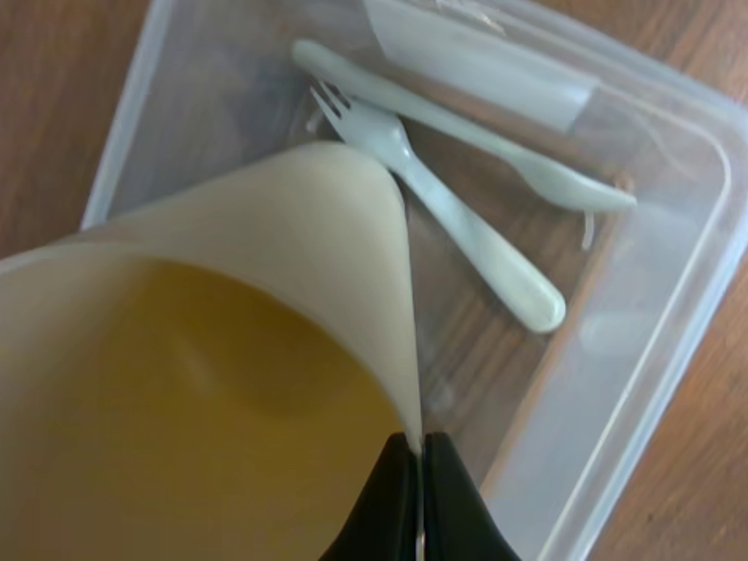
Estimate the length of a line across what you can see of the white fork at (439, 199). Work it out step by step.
Actual size ≈ 15.3 cm
Edges: (330, 87), (559, 323)
Size in the image = √((559 − 330)² + (323 − 87)²) = 329 px
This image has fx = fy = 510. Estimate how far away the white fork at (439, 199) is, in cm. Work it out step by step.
Distance = focal length × actual size ÷ size in the image = 510 × 15.3 ÷ 329 = 23.7 cm
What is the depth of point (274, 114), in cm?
25.2
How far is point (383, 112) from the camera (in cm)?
23.2
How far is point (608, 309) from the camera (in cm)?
24.2
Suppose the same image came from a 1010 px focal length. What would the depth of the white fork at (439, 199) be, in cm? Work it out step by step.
Distance = focal length × actual size ÷ size in the image = 1010 × 15.3 ÷ 329 = 47.0 cm
